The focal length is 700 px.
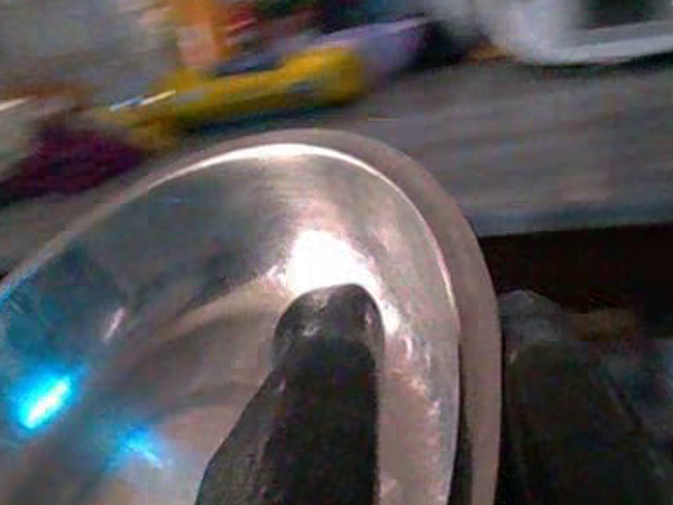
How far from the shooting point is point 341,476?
0.207 feet

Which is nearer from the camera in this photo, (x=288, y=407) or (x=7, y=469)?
(x=288, y=407)

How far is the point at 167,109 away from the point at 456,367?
0.782 meters

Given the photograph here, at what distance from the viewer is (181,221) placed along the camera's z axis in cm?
17.7

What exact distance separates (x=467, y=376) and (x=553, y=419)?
15 millimetres

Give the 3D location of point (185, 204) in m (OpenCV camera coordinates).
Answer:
(-0.037, -0.011, 0.173)

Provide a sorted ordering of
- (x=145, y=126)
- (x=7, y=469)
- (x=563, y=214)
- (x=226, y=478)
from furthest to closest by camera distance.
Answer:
1. (x=145, y=126)
2. (x=563, y=214)
3. (x=7, y=469)
4. (x=226, y=478)

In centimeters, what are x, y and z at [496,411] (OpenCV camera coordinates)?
(1.7, 1.7, 7.3)

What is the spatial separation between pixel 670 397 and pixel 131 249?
0.879 m

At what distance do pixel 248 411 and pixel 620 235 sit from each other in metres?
0.400

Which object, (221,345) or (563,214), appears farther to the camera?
(563,214)

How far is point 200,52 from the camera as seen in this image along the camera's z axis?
946 mm

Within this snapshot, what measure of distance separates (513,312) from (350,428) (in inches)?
1.20

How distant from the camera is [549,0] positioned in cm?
75.3

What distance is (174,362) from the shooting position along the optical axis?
0.592ft

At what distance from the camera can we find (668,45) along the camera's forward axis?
695 mm

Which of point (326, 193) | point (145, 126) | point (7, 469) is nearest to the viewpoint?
point (326, 193)

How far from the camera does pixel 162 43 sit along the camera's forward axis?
1082 millimetres

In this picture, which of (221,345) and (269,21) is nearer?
(221,345)

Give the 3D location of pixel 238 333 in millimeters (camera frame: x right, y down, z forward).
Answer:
(-24, 20, 175)

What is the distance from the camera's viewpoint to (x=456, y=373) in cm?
8.0

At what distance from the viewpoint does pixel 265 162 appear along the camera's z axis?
15.6 cm
